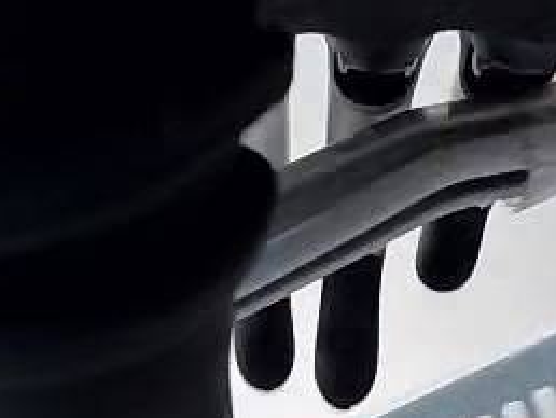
As far as I can tell, pixel (x=246, y=117) is 6.4 centimeters from the camera.
Of pixel (x=136, y=175) and pixel (x=522, y=22), the more remote from the camera is pixel (x=522, y=22).
The difference in camera distance, pixel (x=481, y=393) minus pixel (x=488, y=72), is 17.2 centimeters.
Measured from the camera, pixel (x=223, y=399) is 8.3 centimeters away.
The distance from the camera to pixel (x=285, y=14) comes out to 7.3 centimeters.
